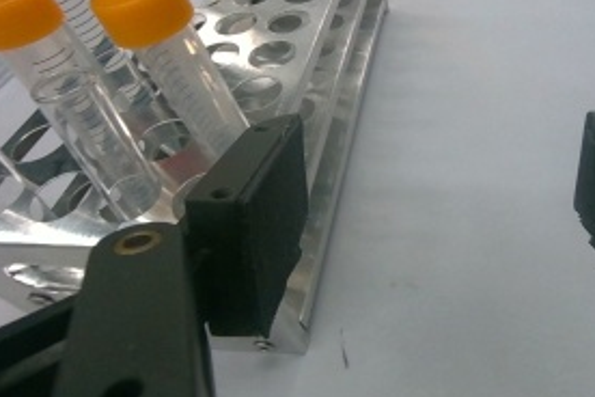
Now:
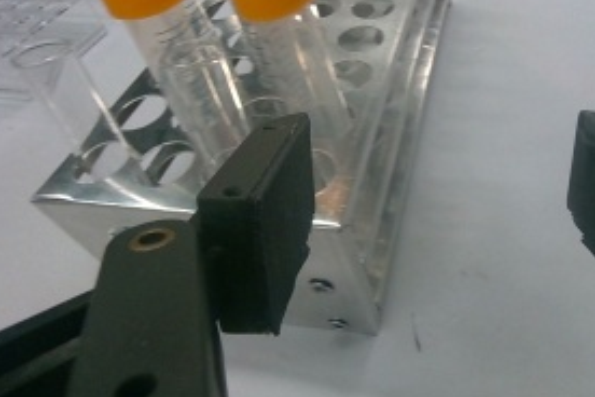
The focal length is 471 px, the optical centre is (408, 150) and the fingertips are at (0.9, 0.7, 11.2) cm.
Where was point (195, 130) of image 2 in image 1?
[88, 161]
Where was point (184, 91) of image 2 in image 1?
[73, 122]
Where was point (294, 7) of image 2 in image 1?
[174, 29]
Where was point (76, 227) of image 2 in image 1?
out of view
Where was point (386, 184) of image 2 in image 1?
[310, 199]
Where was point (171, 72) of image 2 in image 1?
[56, 103]
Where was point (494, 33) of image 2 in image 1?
[431, 38]
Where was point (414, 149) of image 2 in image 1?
[345, 161]
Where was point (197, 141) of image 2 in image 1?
[91, 171]
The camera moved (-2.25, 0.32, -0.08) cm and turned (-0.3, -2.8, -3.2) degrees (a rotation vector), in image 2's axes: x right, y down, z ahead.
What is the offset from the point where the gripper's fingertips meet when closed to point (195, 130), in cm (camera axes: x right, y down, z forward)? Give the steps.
In image 1: (88, 161)
Lens distortion: small
With the camera's turn undone = (88, 161) rotated by (0.3, 2.8, 3.2) degrees = (121, 142)
Shift in x = 121 - 195 = -74 px
Pixels from centre = 121 - 408 = -287 px
Depth = (focal length * move right - pixels from centre * move ahead) / shift = (471 * (-2.25) - (-287) * (-0.08)) / (-74) = (-1059.75 - 22.96) / (-74) = -1082.71 / (-74) = 14.6 cm
Right of the camera = (x - centre x) * depth / focal length = (195 - 408) * 14.6 / 471 = -6.6 cm
Down from the camera = (y - centre y) * depth / focal length = (130 - 150) * 14.6 / 471 = -0.6 cm
From the fingertips = (right, down, depth) - fingertips = (-6.6, -0.6, 14.6) - (0.9, 0.7, 11.2) = (-7.5, -1.3, 3.4) cm
Between the fingers? no
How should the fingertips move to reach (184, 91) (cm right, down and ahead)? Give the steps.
In image 1: (73, 122)
Lens distortion: small
With the camera's turn undone = (73, 122) rotated by (0.3, 2.8, 3.2) degrees = (108, 103)
Shift in x = 108 - 184 = -76 px
Pixels from centre = 108 - 408 = -300 px
Depth = (focal length * move right - pixels from centre * move ahead) / shift = (471 * (-2.25) - (-300) * (-0.08)) / (-76) = (-1059.75 - 24) / (-76) = -1083.75 / (-76) = 14.3 cm
Right of the camera = (x - centre x) * depth / focal length = (184 - 408) * 14.3 / 471 = -6.8 cm
Down from the camera = (y - centre y) * depth / focal length = (91 - 150) * 14.3 / 471 = -1.8 cm
From the fingertips = (right, down, depth) - fingertips = (-6.8, -1.8, 14.3) - (0.9, 0.7, 11.2) = (-7.7, -2.5, 3.1) cm
Between the fingers? no
